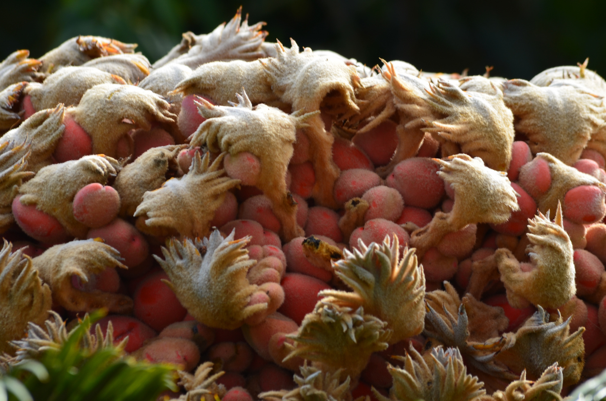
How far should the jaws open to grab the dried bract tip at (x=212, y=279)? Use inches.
1.8 inches
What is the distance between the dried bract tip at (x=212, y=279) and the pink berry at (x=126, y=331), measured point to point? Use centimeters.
5.5 centimeters
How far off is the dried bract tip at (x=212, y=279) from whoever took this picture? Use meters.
0.398 meters
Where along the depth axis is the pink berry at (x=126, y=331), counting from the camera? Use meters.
0.414 meters
